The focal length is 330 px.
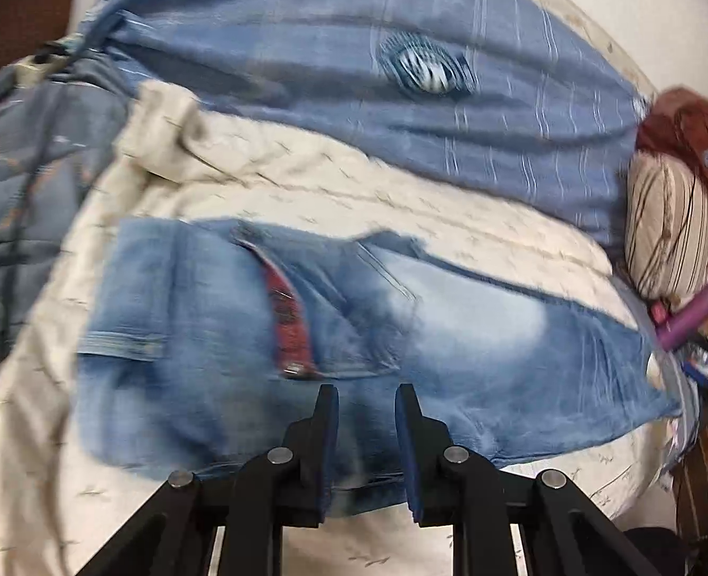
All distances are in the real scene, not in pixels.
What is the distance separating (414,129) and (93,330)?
0.46m

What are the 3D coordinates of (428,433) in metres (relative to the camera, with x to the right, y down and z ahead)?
(0.021, 0.042, 0.086)

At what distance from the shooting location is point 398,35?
0.38m

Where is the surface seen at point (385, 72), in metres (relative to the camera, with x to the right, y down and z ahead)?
(0.040, -0.296, 0.374)

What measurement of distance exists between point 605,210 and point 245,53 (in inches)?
28.99

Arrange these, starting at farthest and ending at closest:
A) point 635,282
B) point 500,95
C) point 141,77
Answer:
1. point 635,282
2. point 500,95
3. point 141,77

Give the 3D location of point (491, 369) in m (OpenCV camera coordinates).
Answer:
(0.111, 0.065, 0.240)

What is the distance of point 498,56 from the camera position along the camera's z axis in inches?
16.00

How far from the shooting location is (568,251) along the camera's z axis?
451mm

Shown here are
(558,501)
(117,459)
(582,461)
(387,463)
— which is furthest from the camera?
(582,461)

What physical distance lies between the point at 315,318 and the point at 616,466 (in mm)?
352

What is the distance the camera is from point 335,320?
0.21 m

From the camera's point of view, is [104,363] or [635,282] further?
[635,282]

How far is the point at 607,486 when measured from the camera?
0.21 m

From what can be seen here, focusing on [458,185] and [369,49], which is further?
[458,185]

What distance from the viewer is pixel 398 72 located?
0.38 m

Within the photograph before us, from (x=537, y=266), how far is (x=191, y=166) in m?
0.46

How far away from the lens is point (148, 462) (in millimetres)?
113

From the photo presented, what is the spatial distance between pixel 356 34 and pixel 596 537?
0.54 meters

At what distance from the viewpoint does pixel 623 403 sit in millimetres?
258

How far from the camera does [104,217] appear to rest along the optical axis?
220 millimetres

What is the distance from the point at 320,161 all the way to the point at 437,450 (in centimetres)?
40.2
